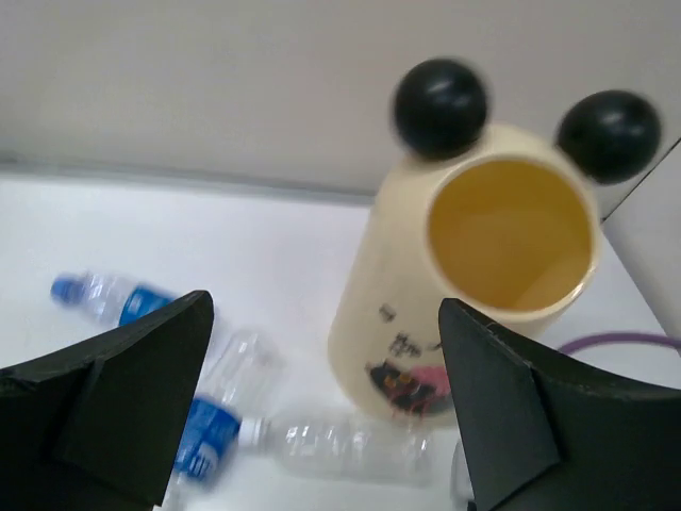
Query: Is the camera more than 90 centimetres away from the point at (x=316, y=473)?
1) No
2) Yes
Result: 1) No
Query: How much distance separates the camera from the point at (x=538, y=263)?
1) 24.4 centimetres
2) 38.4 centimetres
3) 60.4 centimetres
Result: 2) 38.4 centimetres
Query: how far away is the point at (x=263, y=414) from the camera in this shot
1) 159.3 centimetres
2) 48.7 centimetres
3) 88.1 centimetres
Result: 2) 48.7 centimetres
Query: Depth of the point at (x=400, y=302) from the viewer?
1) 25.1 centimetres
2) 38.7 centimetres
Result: 2) 38.7 centimetres
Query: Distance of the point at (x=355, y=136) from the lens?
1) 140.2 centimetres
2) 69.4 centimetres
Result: 2) 69.4 centimetres
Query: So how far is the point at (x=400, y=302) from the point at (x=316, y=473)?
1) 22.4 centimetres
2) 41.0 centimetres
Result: 1) 22.4 centimetres
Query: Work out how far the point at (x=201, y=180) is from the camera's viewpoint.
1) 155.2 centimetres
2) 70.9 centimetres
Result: 2) 70.9 centimetres
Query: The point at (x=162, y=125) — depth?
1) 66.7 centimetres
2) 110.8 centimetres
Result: 1) 66.7 centimetres
